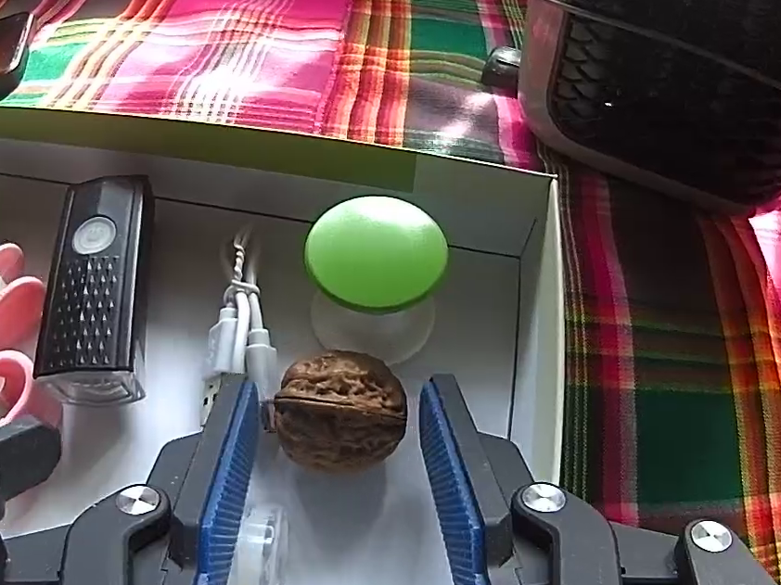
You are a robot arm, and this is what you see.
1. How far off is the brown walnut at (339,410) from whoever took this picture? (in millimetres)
approx. 113 millimetres
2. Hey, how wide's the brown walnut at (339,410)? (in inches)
approx. 1.1 inches
